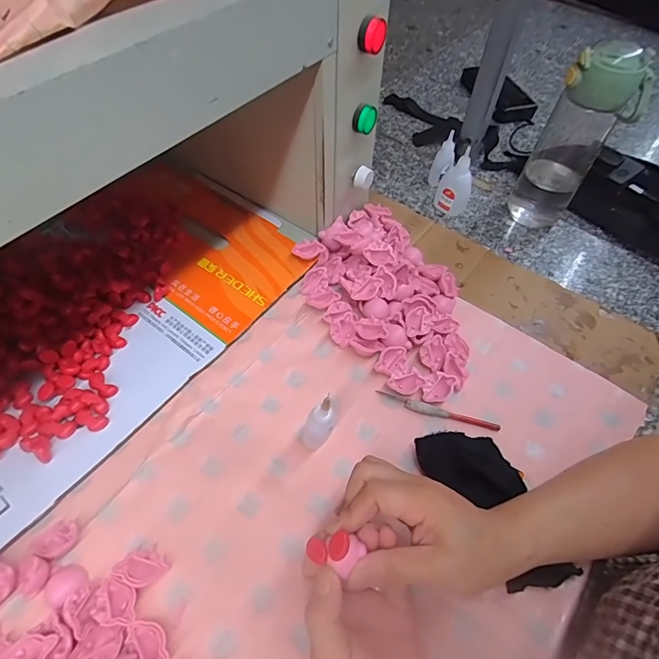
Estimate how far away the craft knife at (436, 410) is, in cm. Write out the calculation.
Edge pixels: (376, 392), (499, 430)
Real span parallel to the image plane ~ 12.8 cm
Span in pixels = sqrt((499 - 376)**2 + (430 - 392)**2) = 129 px
Focal length ~ 410 px
Depth = focal length * real span / span in pixels = 410 * 12.8 / 129 = 40.7 cm
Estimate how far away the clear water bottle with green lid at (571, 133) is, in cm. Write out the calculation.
Edge pixels: (627, 41), (540, 228)
Real span parallel to the image plane ~ 25.0 cm
Span in pixels = sqrt((627 - 540)**2 + (228 - 41)**2) = 206 px
Depth = focal length * real span / span in pixels = 410 * 25.0 / 206 = 49.8 cm
